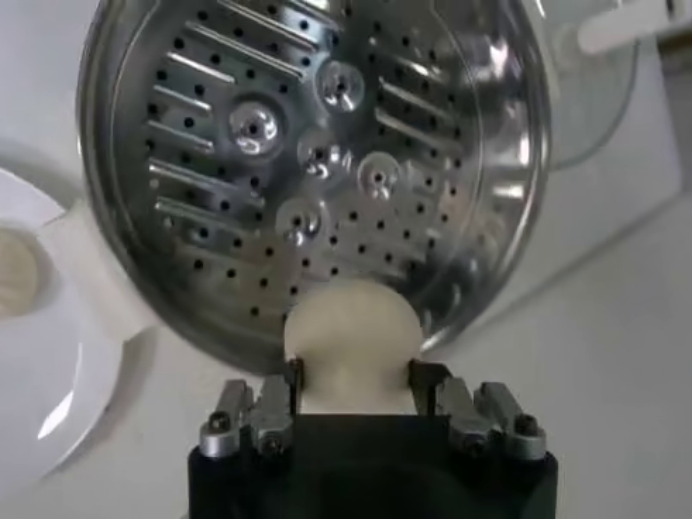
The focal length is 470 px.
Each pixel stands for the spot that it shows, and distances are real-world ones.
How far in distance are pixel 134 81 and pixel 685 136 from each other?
1004 millimetres

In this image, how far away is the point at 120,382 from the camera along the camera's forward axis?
0.456 metres

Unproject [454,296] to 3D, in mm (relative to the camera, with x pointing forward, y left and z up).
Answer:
(352, -81, -28)

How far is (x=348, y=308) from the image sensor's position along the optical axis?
0.239 m

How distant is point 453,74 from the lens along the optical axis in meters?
0.377

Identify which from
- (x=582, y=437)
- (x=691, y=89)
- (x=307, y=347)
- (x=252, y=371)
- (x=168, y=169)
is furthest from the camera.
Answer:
(x=691, y=89)

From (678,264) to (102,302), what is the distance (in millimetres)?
622

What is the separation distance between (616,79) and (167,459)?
2.439ft

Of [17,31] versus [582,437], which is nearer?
[17,31]

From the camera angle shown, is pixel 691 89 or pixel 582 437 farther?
pixel 691 89

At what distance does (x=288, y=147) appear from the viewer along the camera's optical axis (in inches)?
13.47

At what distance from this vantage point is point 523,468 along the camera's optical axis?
141 millimetres

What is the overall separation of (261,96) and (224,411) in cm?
24.0

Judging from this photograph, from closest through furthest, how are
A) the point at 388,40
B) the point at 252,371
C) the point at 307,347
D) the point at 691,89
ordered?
the point at 307,347 → the point at 252,371 → the point at 388,40 → the point at 691,89

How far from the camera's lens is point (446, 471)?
138mm

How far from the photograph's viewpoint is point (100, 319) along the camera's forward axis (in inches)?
10.87

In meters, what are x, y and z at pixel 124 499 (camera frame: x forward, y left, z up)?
(0.468, 0.228, -0.247)

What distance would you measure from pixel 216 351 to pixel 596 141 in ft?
1.985

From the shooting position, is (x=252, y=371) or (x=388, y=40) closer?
(x=252, y=371)

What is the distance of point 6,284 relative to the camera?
15.04 inches

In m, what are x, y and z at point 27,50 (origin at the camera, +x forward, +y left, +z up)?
(0.402, 0.280, 0.184)

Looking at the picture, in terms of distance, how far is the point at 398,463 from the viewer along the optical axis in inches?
5.52

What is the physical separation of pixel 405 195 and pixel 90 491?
42.2cm
